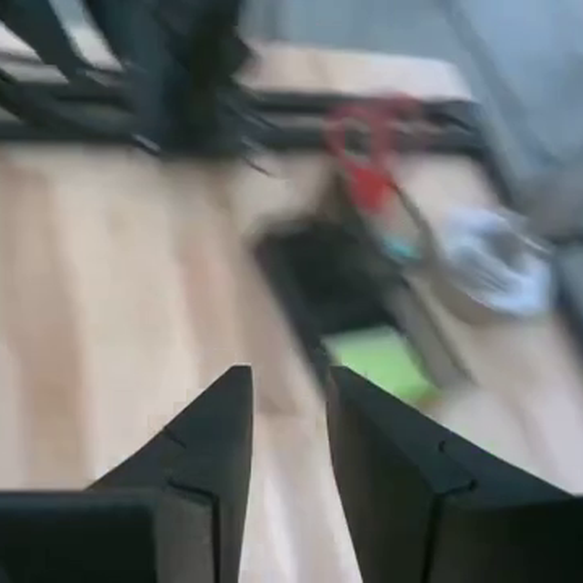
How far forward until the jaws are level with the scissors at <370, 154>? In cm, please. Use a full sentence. The approach-axis offset between the TCP and the scissors at <370, 154> is 36.6 cm.
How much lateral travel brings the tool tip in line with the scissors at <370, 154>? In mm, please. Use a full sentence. Measured sideways from the fingers, the position of the scissors at <370, 154> is 100 mm right.
